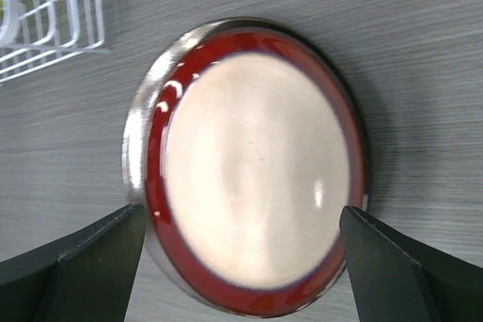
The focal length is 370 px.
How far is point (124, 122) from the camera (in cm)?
37.5
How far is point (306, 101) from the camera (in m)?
0.233
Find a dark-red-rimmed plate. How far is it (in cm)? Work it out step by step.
Location: (244, 161)
Edge pixels: (245, 19), (245, 314)
Size in the image = 314 - 19 = 295 px
Actual size ≈ 20.6 cm
Depth = focal length · actual size / size in the image = 370 · 20.6 / 295 = 25.8 cm
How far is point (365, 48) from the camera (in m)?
0.245
